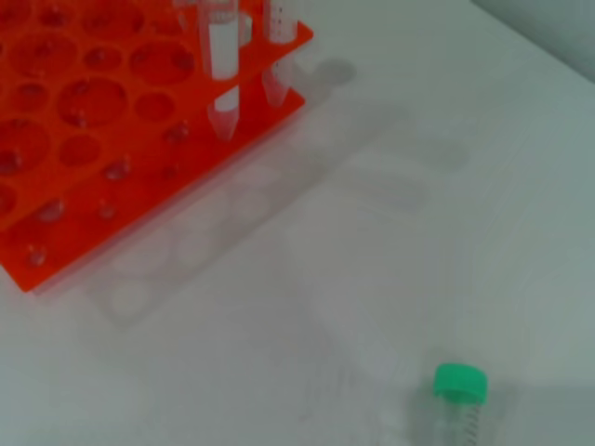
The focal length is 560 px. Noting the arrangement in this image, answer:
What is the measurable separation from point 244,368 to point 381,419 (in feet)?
0.199

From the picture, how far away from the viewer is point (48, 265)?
24.7cm

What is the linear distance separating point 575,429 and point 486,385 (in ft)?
0.141

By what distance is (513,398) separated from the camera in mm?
244

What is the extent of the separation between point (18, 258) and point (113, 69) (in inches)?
3.67

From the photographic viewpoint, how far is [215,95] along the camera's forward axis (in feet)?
0.812

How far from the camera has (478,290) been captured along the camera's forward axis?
0.269m

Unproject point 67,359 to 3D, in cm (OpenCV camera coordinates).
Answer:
(-9.7, 5.5, 23.3)

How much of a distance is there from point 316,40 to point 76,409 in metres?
0.244

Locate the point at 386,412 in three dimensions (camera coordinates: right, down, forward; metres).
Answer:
(0.034, 0.078, 0.235)

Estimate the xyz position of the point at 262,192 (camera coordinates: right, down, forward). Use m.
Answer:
(-0.021, -0.016, 0.285)

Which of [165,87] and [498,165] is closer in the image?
[165,87]

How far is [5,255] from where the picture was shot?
0.247m

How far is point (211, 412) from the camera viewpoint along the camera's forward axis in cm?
22.8

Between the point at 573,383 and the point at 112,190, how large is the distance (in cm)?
22.8

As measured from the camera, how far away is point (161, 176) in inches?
10.95

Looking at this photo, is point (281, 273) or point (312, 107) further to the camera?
point (312, 107)

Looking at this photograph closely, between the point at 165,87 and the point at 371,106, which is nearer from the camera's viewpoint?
the point at 165,87

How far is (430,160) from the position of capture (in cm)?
30.7

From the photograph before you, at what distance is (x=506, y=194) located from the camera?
0.300 metres

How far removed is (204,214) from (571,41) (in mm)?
257
